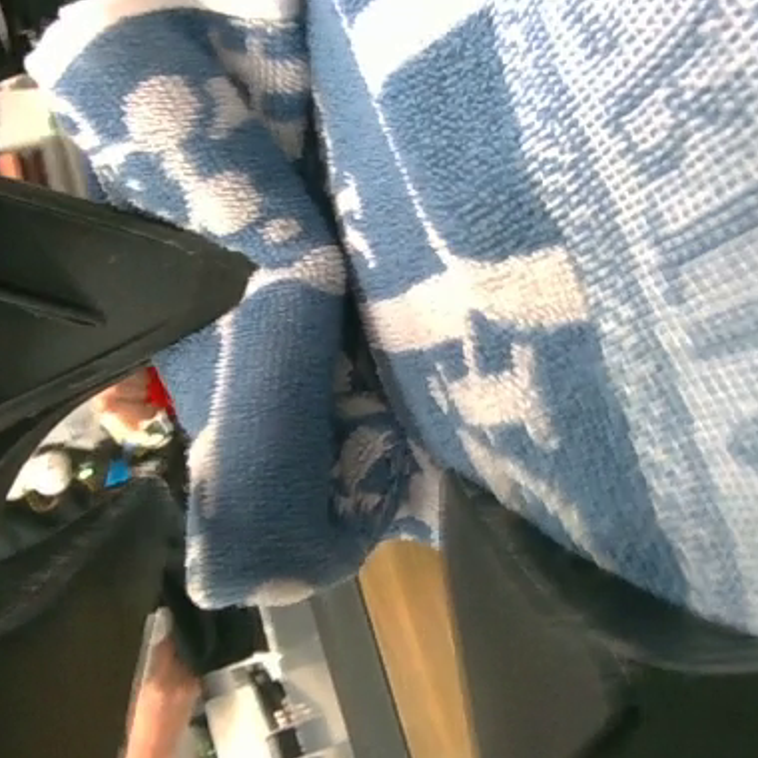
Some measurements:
Input: Right or left: which way to slide the gripper toward the towel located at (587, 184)? Answer in a sentence.
Output: I'm going with right.
